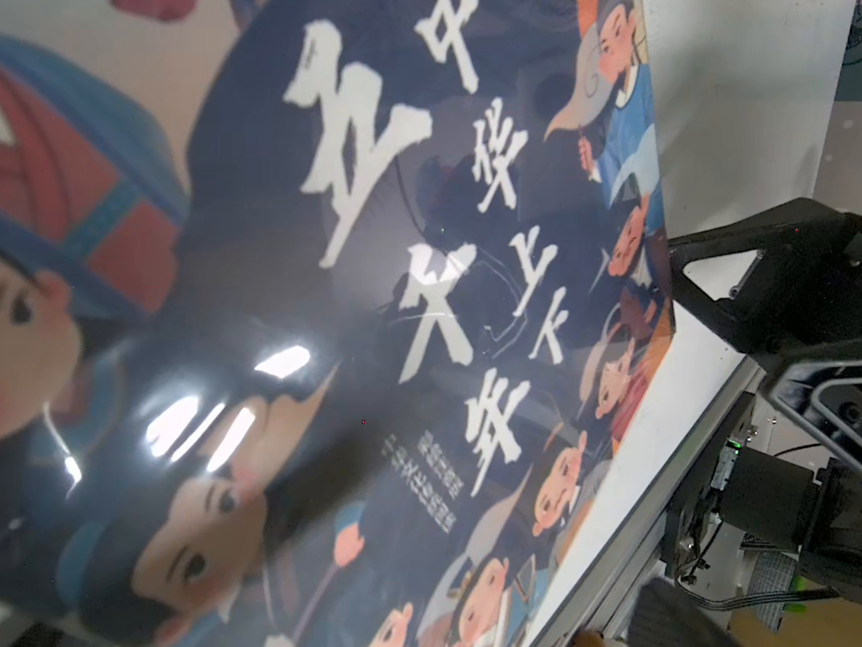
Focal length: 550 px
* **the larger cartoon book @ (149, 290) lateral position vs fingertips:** 1.0 inches to the left.
